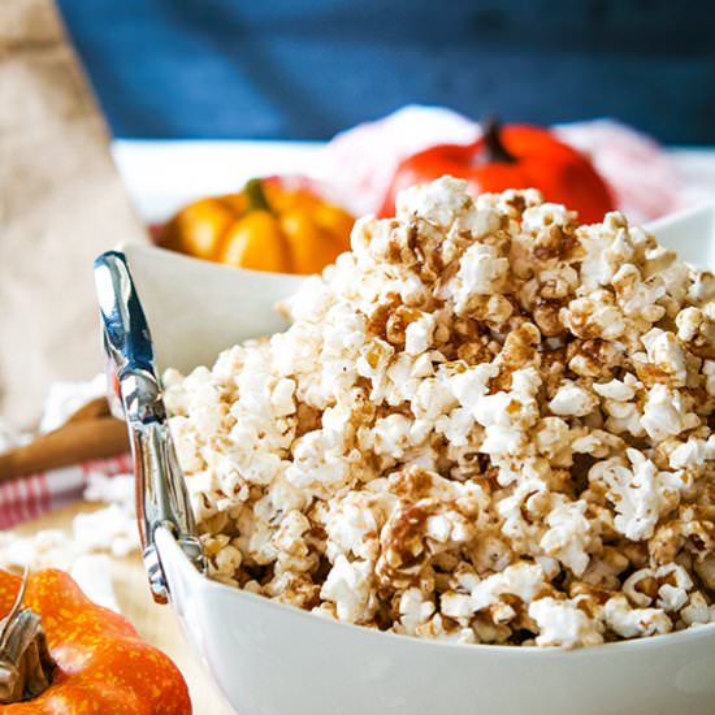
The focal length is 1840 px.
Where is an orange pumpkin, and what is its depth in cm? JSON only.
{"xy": [263, 229], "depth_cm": 83.9}
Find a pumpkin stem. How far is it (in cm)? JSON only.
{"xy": [495, 143], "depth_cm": 88.3}
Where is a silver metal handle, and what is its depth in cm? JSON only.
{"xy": [144, 420], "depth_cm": 52.2}
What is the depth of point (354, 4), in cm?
111.5
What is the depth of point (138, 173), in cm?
111.2
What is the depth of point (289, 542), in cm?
52.4
